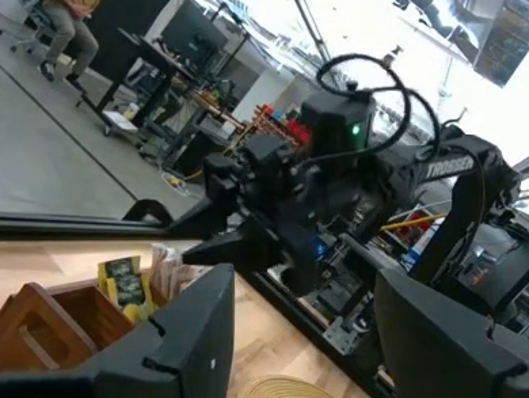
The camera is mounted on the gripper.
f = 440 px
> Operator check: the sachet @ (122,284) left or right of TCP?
left
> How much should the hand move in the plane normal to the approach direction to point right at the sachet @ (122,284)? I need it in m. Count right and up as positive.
[-0.147, -0.146]
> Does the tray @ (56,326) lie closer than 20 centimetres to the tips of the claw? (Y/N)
N
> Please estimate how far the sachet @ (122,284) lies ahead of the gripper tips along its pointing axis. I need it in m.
0.258
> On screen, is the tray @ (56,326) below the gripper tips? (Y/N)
Y
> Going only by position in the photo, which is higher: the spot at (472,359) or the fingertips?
the fingertips
